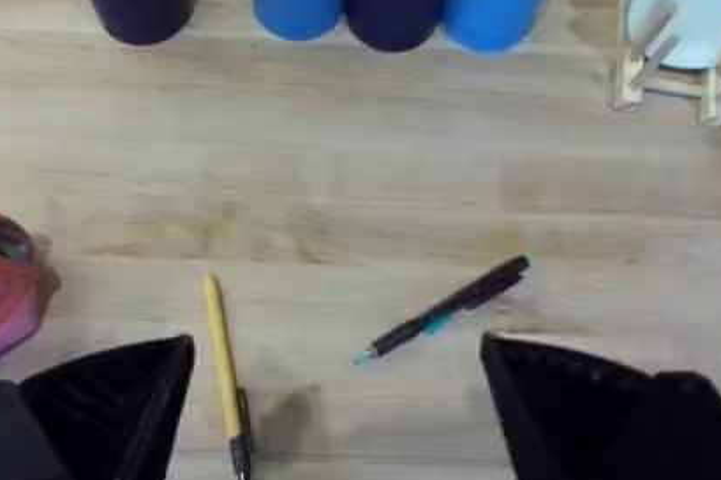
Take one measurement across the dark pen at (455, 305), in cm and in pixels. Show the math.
True size: about 14.2 cm
Edge pixels: (357, 365), (529, 261)
Apparent size = sqrt((529 - 357)^2 + (365 - 261)^2) = 201 px
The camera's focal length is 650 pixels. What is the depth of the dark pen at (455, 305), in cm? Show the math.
Distance from the camera = focal length * true size / apparent size = 650 * 14.2 / 201 = 45.9 cm
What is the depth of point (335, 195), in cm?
47.5
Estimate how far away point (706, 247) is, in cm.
47.2
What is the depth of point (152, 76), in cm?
49.6
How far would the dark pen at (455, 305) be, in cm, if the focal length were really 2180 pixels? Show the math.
Distance from the camera = focal length * true size / apparent size = 2180 * 14.2 / 201 = 154.0 cm
